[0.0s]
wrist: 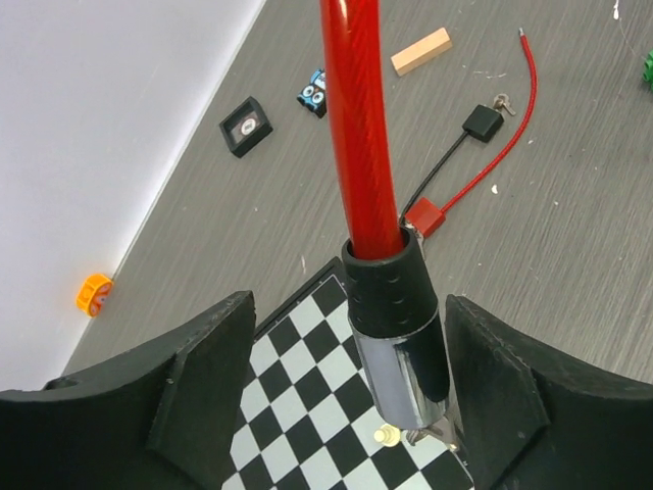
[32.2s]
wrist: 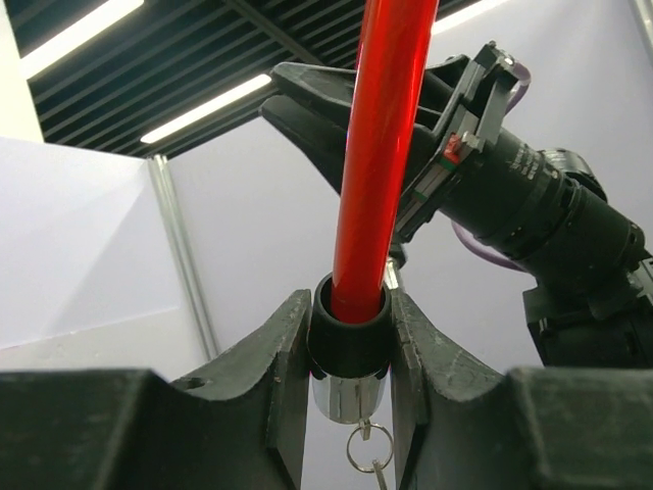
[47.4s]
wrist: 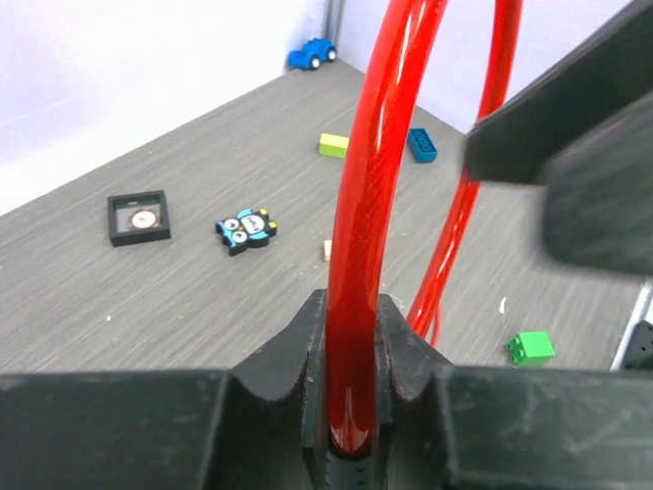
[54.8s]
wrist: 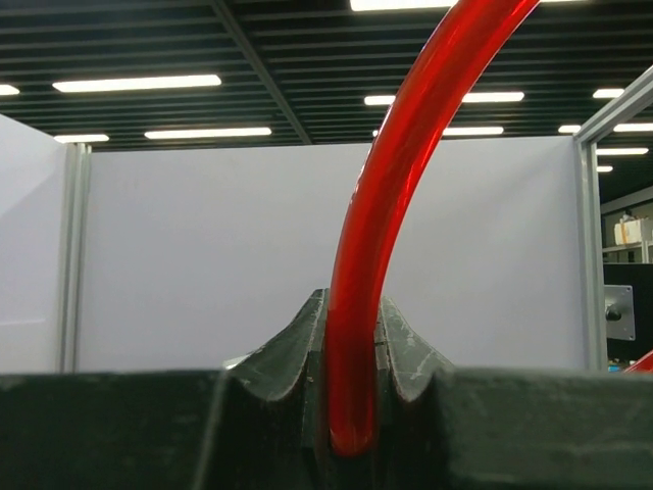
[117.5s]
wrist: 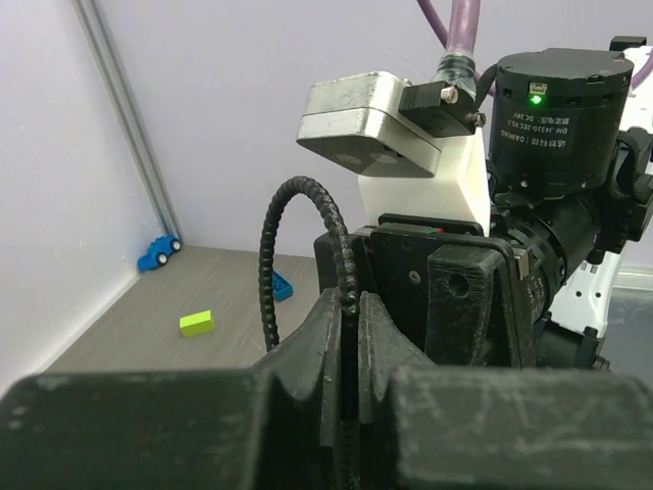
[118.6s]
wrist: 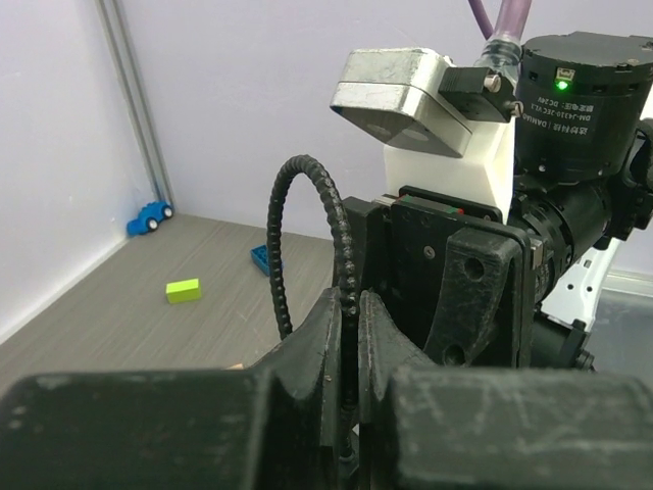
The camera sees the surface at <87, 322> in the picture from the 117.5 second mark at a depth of 0.813 meters.
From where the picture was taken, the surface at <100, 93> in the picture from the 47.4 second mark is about 0.608 meters away.
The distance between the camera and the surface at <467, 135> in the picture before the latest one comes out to 0.145 meters.
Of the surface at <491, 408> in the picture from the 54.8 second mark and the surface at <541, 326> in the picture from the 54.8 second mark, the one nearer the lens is the surface at <491, 408> in the picture from the 54.8 second mark.
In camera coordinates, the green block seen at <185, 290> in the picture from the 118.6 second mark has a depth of 0.731 meters.
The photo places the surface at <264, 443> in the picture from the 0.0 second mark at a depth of 0.479 meters.
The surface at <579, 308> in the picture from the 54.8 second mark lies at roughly 0.785 meters from the camera.
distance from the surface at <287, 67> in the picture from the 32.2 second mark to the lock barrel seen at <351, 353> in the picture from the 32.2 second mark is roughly 0.142 meters
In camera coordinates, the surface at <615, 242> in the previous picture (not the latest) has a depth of 0.247 meters.
